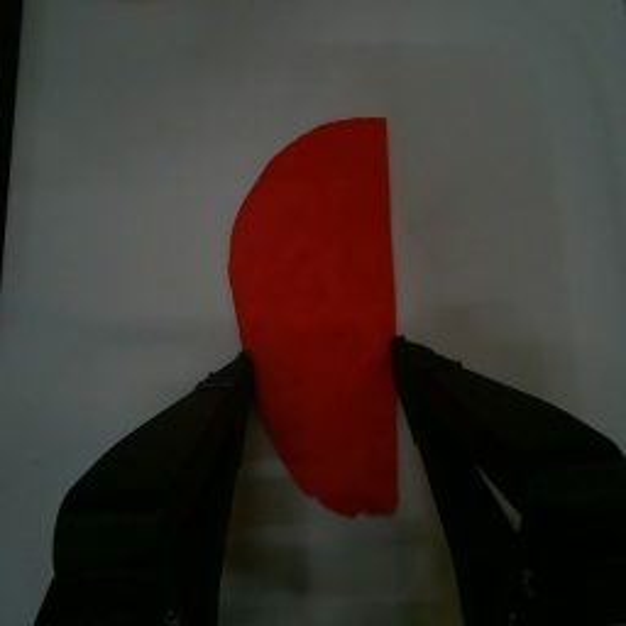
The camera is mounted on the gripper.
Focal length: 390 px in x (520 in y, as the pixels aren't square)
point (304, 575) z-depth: 133 millimeters
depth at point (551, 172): 145 millimeters
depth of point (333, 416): 135 millimeters
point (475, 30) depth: 148 millimeters
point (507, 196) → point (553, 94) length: 37 millimeters
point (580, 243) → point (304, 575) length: 137 millimeters
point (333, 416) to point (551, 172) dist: 108 millimeters
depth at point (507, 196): 144 millimeters
